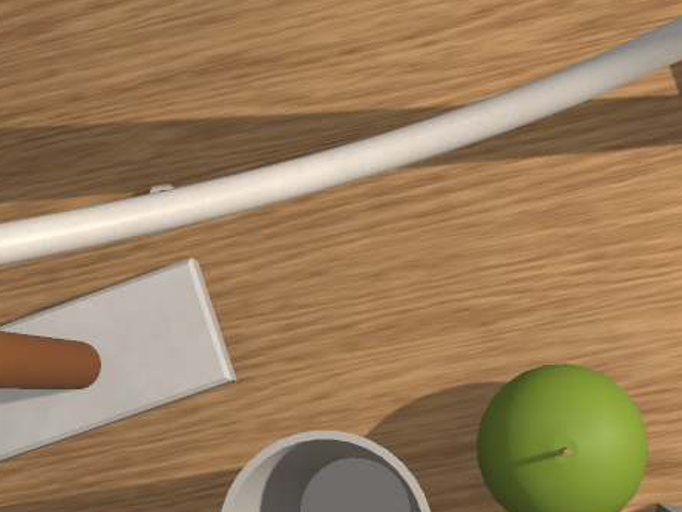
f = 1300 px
[INFO] camera depth of point x=572, y=405: 0.48 m
[INFO] point x=80, y=391 camera range: 0.54 m
[INFO] distance from point x=535, y=387 to point x=80, y=391: 0.19 m
[INFO] point x=175, y=429 distance from lens: 0.55 m
[INFO] depth to point x=178, y=388: 0.54 m
[INFO] shallower of point x=88, y=246 and point x=195, y=348: point x=88, y=246
